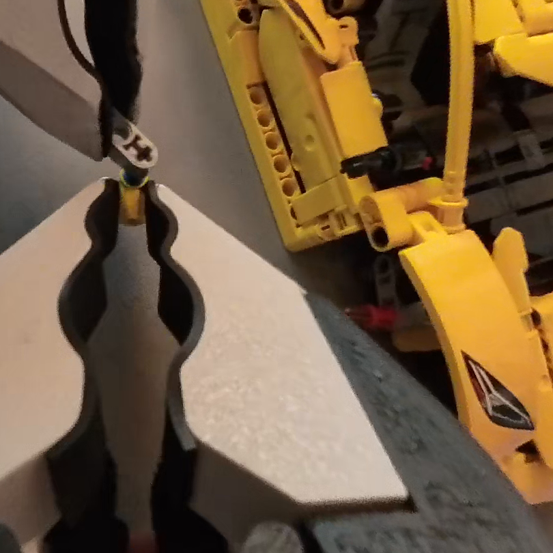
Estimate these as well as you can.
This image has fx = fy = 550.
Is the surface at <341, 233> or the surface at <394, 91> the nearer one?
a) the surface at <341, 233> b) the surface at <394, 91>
a)
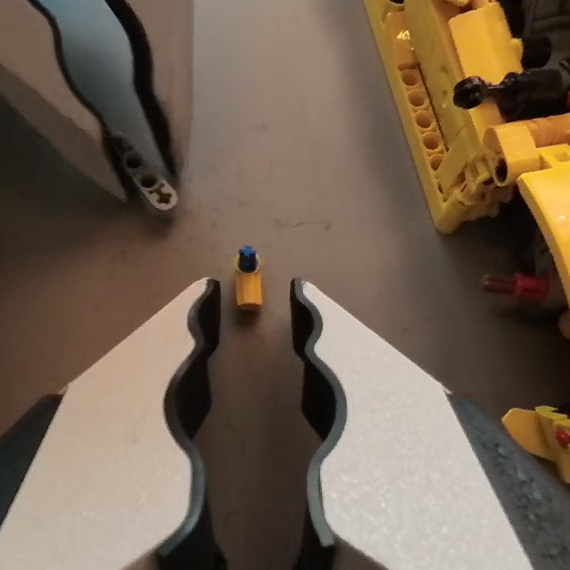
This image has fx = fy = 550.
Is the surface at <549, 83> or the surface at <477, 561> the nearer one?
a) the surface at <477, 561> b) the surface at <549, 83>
a)
